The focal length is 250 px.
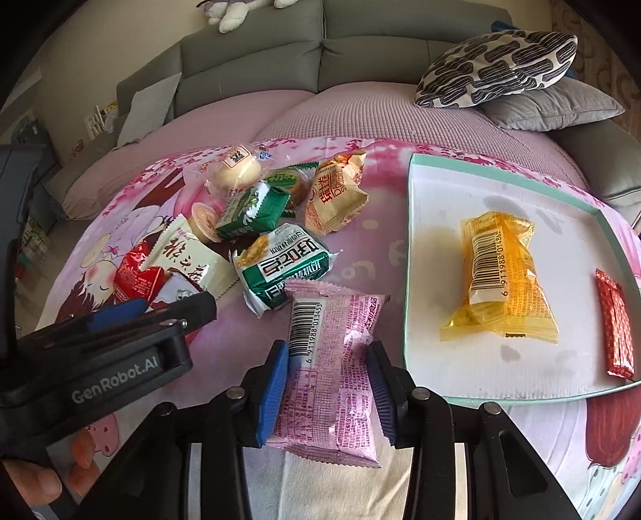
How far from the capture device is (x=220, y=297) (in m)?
0.186

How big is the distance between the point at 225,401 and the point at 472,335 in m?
0.147

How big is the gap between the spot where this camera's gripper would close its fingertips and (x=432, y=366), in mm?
66

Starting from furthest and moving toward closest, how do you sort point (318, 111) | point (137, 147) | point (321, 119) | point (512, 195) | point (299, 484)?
point (137, 147) > point (318, 111) > point (321, 119) > point (512, 195) > point (299, 484)

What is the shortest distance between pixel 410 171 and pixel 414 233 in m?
0.060

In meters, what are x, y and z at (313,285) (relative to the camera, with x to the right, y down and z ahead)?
(-0.007, 0.002, 0.140)

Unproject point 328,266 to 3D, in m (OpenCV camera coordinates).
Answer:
(0.003, -0.011, 0.171)

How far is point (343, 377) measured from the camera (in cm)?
10.4

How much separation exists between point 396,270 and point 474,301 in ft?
0.232

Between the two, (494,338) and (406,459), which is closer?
(406,459)

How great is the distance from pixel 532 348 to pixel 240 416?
18.4 centimetres

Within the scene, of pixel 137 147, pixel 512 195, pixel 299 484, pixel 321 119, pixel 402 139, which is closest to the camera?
pixel 299 484

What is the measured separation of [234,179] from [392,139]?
23.2 cm

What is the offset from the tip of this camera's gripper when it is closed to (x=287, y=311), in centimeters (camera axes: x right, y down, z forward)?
(-2.8, -1.7, 4.2)

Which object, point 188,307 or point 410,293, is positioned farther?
point 410,293

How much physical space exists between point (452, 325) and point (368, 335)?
55 millimetres

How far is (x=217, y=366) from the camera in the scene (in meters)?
0.153

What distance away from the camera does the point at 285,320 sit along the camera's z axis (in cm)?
16.8

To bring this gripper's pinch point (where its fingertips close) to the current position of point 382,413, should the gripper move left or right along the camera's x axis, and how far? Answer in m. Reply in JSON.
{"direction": "right", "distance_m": 0.020}

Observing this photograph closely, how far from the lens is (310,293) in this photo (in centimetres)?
13.6

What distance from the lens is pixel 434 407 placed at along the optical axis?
0.067 m

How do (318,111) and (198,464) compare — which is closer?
(198,464)

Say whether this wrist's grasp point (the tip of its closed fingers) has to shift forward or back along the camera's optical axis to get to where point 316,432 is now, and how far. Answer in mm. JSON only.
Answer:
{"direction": "back", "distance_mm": 38}

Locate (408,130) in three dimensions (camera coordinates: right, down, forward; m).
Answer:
(0.138, -0.255, 0.337)

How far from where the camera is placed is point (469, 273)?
0.135 meters

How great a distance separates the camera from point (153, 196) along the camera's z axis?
29.1 centimetres

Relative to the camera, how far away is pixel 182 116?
2.496 ft
